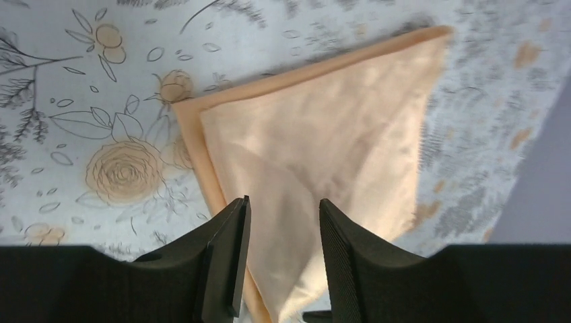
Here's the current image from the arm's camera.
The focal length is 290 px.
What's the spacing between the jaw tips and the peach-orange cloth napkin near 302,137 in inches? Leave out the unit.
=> 3.3
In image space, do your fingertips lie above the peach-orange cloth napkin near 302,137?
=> no
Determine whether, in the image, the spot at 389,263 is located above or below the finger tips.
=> below
